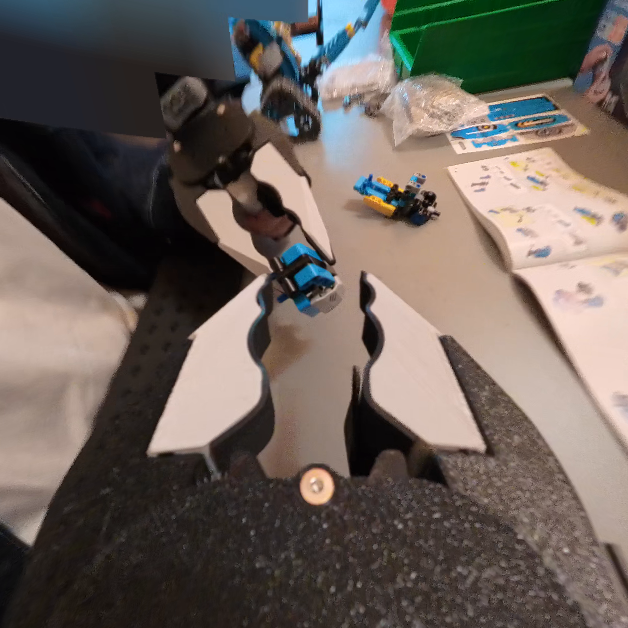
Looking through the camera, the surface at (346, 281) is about 0.295 meters away.
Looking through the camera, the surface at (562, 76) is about 0.442 meters away.
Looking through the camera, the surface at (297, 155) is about 0.450 meters away.
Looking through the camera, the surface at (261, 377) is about 0.079 meters away.
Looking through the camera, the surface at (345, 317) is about 0.272 meters away.
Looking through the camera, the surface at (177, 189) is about 0.218 meters away.
